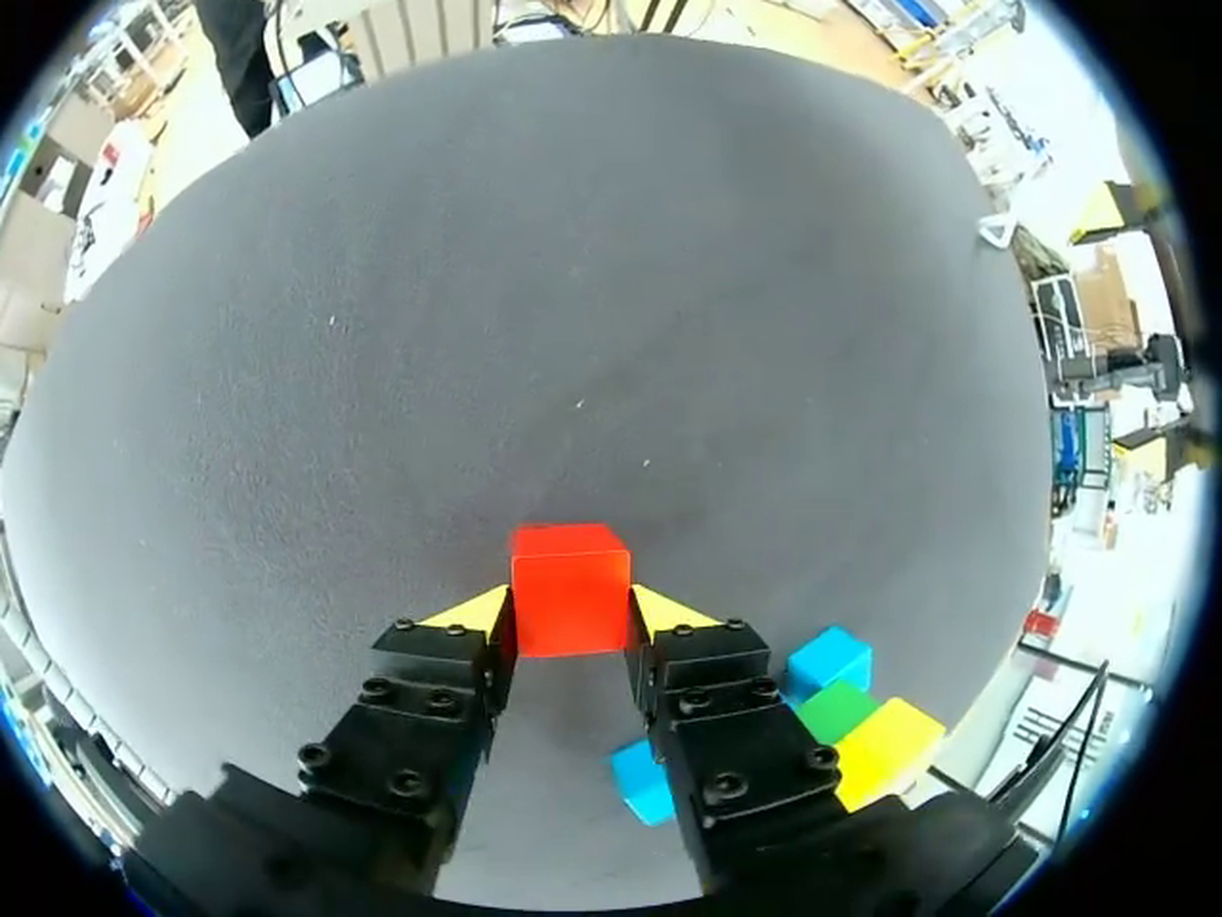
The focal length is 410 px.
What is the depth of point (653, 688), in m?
0.075
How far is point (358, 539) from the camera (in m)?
0.121
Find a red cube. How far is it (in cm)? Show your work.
Location: (569, 591)
Opposite edges: (512, 591), (629, 591)
Size in the image = 629 - 512 = 117 px
True size ≈ 2.9 cm
Depth = focal length * true size / size in the image = 410 * 2.9 / 117 = 10.2 cm
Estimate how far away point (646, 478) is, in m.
0.136
